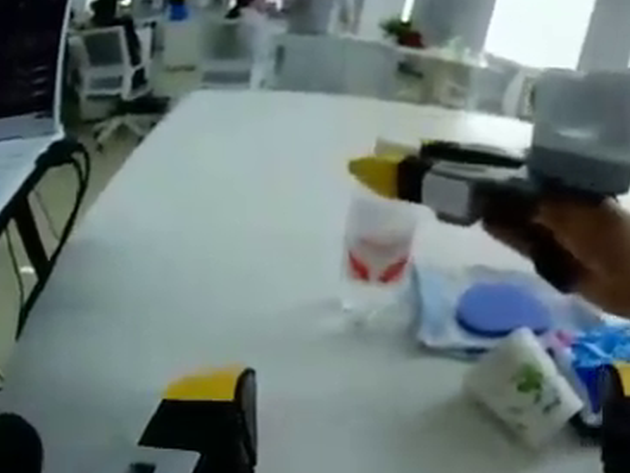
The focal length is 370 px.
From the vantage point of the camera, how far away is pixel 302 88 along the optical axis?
53.86 inches

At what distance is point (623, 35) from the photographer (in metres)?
1.78

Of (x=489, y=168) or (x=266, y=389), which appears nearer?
(x=489, y=168)

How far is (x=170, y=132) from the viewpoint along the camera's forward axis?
717 millimetres

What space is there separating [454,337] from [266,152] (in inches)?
18.69

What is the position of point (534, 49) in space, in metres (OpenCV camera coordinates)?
(2.130, -1.943, 2.888)

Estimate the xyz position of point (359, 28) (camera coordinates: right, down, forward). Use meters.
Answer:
(0.520, -3.133, 4.905)

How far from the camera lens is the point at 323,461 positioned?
8.96 inches

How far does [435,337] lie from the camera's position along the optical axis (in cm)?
31.4

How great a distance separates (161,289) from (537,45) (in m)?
3.94

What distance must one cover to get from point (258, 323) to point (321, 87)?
47.90 inches

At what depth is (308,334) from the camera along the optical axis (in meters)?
0.33

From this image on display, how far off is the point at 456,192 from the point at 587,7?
11.625ft

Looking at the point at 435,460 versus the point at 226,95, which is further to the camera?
the point at 226,95

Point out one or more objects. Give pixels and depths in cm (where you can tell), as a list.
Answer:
- tipped white cup [523, 384]: 21.8 cm
- blue cloth [437, 309]: 34.3 cm
- white table [225, 221]: 46.7 cm
- clear plastic bottle [377, 249]
- round blue lid [501, 306]: 34.3 cm

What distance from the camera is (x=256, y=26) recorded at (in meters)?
2.15

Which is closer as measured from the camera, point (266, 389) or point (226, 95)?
point (266, 389)

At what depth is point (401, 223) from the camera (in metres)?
0.27
